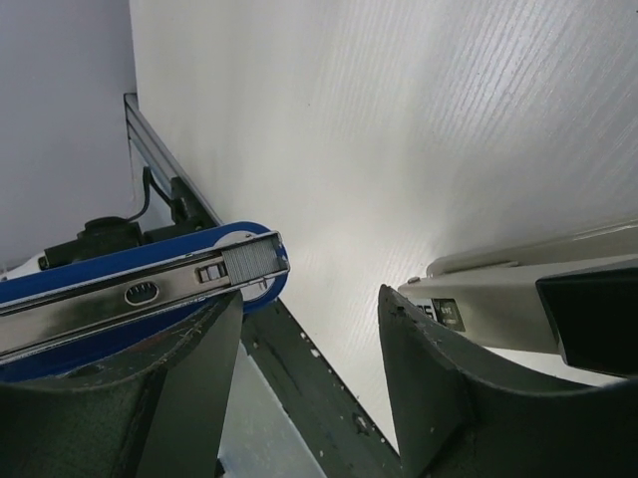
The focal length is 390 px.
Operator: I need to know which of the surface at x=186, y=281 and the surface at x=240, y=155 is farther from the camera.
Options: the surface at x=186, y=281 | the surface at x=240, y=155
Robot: the surface at x=240, y=155
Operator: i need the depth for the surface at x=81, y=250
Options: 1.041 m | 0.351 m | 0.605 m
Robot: 0.351 m
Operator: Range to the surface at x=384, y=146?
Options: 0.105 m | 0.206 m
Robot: 0.206 m
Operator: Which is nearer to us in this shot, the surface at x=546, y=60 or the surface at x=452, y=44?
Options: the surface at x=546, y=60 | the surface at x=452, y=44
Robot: the surface at x=546, y=60
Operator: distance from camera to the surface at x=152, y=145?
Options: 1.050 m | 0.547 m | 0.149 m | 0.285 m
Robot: 0.547 m
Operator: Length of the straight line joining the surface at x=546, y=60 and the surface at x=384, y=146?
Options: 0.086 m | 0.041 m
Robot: 0.086 m
